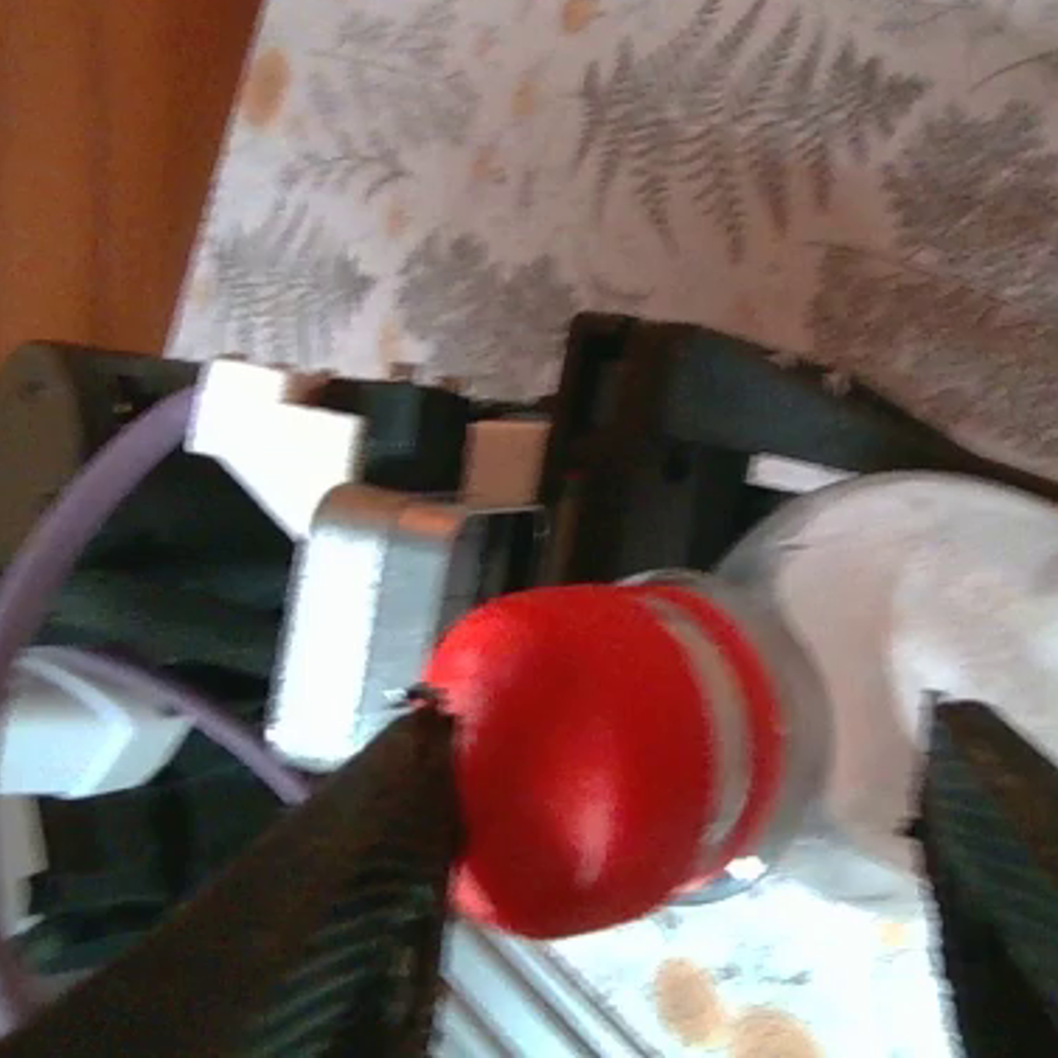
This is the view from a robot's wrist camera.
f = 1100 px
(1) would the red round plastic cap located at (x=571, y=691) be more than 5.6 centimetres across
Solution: no
